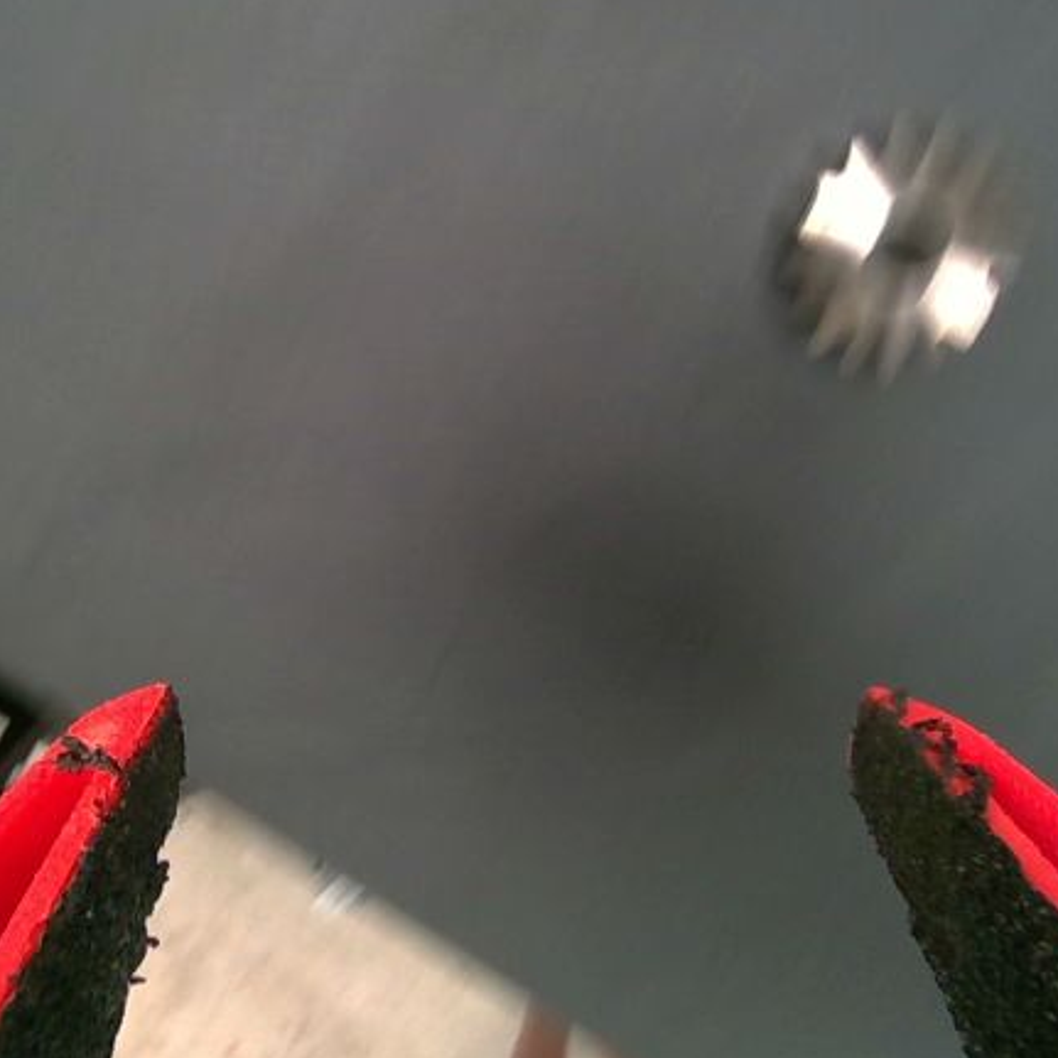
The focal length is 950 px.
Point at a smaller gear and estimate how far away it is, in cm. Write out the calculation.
Location: (902, 249)
Endpoints: (844, 368), (962, 133)
Size in the image = sqrt((962 - 844)^2 + (368 - 133)^2) = 263 px
Actual size ≈ 6.1 cm
Depth = focal length * actual size / size in the image = 950 * 6.1 / 263 = 22.0 cm
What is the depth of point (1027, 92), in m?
0.219
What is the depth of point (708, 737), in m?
0.291
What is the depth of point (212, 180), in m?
0.240
